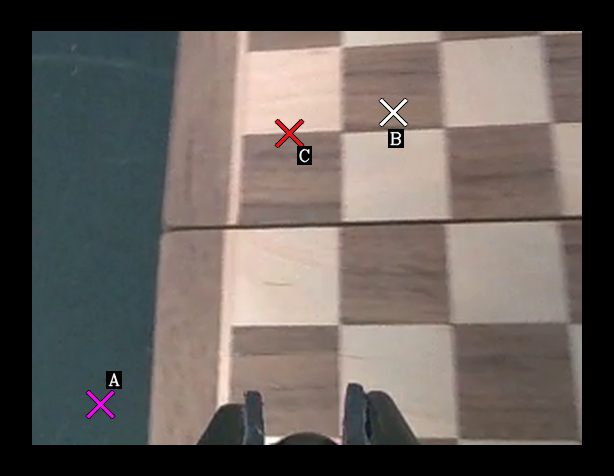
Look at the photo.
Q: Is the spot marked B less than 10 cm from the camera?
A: Nope
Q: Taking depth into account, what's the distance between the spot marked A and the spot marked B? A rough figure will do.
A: 13 cm
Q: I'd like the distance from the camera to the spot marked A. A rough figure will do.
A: 24 cm
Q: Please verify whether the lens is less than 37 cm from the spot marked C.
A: Yep
